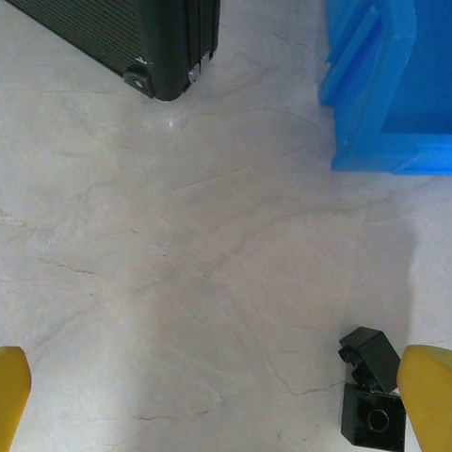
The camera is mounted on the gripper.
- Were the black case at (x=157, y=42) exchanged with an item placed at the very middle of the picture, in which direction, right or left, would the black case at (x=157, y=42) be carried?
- right
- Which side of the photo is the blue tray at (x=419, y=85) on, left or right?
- right
